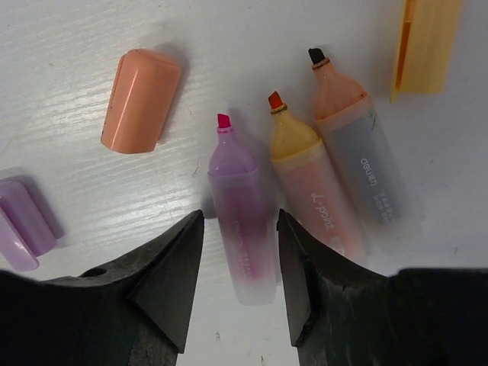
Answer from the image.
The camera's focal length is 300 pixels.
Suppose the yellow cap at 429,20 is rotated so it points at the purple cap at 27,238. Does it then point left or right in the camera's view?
Left.
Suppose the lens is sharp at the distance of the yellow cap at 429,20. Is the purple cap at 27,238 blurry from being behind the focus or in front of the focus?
Behind the focus.
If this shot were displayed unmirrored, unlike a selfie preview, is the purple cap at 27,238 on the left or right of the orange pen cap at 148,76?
Left.
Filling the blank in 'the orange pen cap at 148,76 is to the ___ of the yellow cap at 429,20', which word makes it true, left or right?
Left.
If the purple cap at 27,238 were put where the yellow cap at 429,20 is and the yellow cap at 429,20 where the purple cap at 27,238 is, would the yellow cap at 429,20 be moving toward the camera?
No.
